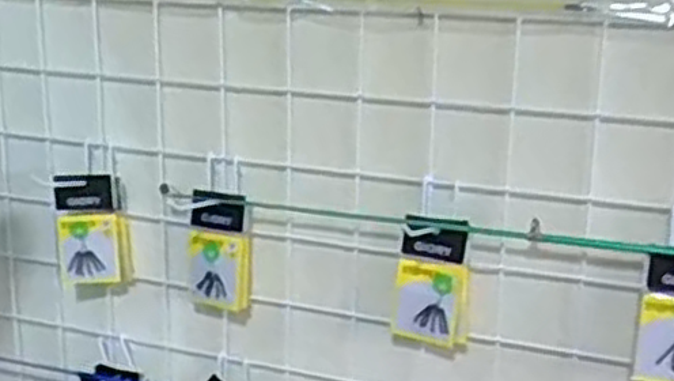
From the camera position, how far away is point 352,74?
0.67 metres

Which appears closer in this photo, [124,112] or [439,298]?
[439,298]

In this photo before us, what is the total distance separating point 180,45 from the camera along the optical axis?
2.369 feet

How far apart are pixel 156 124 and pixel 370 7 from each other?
21.3 cm

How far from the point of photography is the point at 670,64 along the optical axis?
1.988 ft

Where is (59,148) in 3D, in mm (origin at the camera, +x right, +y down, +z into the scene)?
(-239, -36, 785)

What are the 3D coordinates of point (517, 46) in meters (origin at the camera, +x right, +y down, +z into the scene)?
(0.123, -0.098, 0.621)

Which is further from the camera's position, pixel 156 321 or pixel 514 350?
pixel 156 321

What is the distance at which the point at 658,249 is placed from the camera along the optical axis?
0.59m

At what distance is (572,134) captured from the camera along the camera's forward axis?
2.014 feet

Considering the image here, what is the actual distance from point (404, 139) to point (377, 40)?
0.245 ft

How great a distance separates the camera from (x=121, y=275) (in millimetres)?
772

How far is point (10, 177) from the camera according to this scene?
817 millimetres

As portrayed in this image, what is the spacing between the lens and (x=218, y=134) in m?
0.73

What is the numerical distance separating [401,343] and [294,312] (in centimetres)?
9.4

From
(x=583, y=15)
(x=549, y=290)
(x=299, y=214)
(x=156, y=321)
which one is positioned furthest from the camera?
(x=156, y=321)

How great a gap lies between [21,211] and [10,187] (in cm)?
2.4

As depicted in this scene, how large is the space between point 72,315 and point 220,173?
0.21 metres

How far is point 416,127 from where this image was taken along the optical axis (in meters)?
0.66

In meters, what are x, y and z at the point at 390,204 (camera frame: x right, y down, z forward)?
(0.040, 0.011, 0.682)

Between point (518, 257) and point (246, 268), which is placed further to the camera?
point (246, 268)

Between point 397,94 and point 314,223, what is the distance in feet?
0.41

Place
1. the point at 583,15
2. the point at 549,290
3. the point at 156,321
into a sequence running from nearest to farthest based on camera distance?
the point at 583,15
the point at 549,290
the point at 156,321
